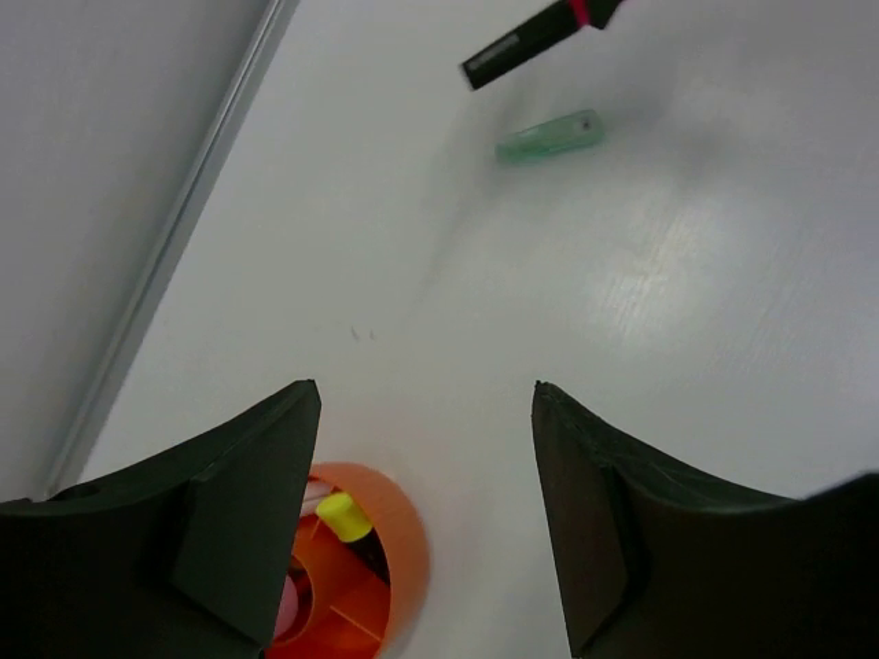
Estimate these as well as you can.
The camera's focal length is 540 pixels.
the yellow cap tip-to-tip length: 37 millimetres
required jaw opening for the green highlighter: 27 millimetres
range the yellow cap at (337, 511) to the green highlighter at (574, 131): 336 millimetres
